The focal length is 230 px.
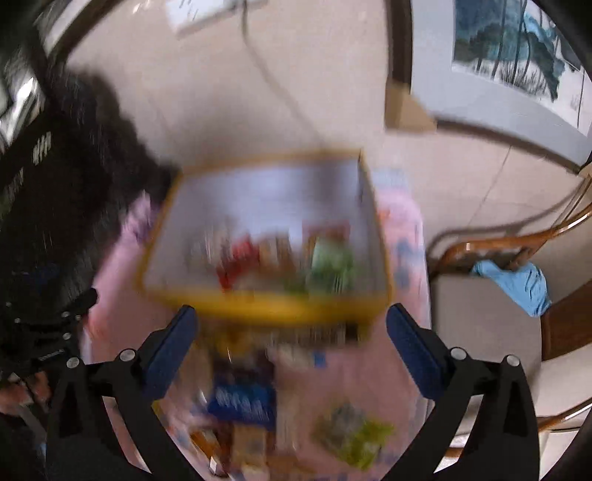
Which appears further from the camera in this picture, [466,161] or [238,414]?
[466,161]

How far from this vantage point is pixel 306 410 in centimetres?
24.7

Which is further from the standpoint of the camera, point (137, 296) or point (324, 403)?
point (137, 296)

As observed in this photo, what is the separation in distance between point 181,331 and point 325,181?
0.34 meters

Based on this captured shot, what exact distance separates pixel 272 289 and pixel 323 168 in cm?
20.6

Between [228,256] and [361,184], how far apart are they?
0.810 ft

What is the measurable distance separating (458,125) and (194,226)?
534 mm

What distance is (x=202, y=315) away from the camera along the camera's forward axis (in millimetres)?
319

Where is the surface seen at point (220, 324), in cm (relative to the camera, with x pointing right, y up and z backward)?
(-11.0, -12.5, -31.7)

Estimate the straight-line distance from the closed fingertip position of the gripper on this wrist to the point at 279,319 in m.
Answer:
0.16

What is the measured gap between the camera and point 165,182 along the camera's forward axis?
19.13 inches

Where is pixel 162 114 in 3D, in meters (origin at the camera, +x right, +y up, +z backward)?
(-0.294, 0.286, -0.391)

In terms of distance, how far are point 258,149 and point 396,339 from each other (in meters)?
0.47

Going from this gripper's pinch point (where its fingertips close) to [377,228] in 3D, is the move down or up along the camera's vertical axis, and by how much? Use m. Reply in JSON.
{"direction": "up", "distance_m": 0.053}

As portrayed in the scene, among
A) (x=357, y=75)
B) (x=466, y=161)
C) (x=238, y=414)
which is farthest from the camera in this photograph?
(x=466, y=161)

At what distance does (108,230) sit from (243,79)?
0.48m

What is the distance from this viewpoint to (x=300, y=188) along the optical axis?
39.8 cm

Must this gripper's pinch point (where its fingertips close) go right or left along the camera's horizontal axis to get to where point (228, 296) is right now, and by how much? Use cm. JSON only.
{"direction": "left", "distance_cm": 6.9}

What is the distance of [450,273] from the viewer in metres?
0.58

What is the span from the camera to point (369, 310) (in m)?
0.23

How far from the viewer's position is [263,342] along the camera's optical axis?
0.930ft

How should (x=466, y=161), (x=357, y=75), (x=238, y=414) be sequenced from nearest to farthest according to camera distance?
(x=238, y=414), (x=357, y=75), (x=466, y=161)

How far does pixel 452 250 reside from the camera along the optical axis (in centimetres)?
50.5

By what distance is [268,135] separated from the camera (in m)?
0.43

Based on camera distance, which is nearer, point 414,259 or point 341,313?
point 341,313

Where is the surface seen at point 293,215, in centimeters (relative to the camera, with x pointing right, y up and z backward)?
(-0.1, 4.9, -42.2)

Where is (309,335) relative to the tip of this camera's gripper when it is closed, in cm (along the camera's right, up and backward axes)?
(1.9, -8.7, -15.4)
